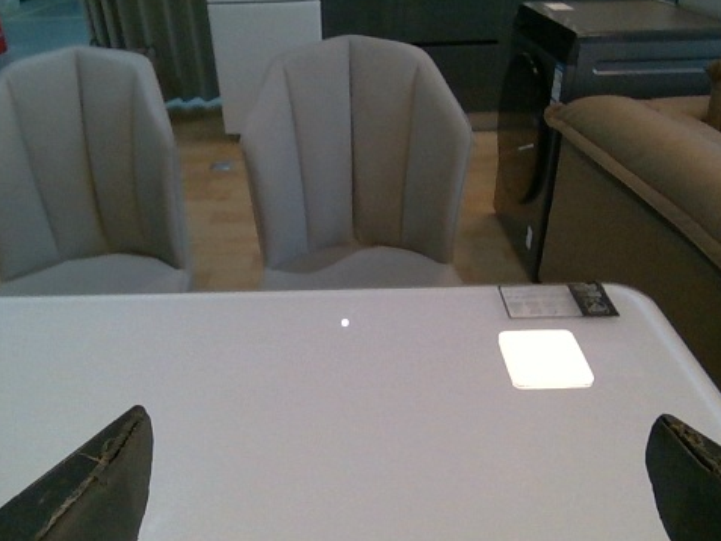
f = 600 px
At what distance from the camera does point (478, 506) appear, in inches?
19.8

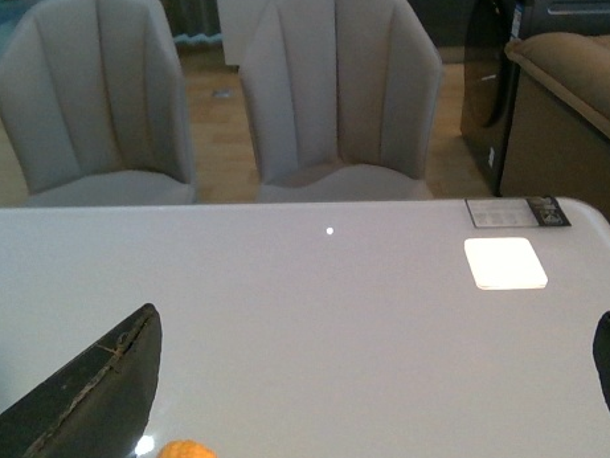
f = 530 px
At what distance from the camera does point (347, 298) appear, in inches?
24.9

